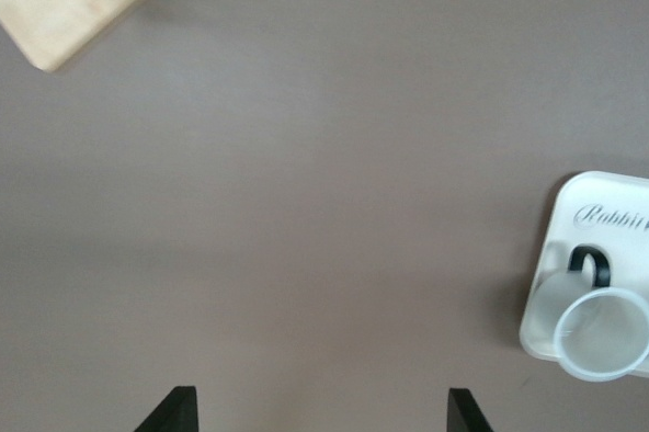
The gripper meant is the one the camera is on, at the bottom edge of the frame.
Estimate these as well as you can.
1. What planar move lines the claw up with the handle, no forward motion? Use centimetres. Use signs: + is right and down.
[26.1, -2.0]
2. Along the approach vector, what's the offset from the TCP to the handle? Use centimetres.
25.6
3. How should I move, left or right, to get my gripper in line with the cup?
right
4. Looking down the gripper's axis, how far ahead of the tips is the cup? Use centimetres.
32.3
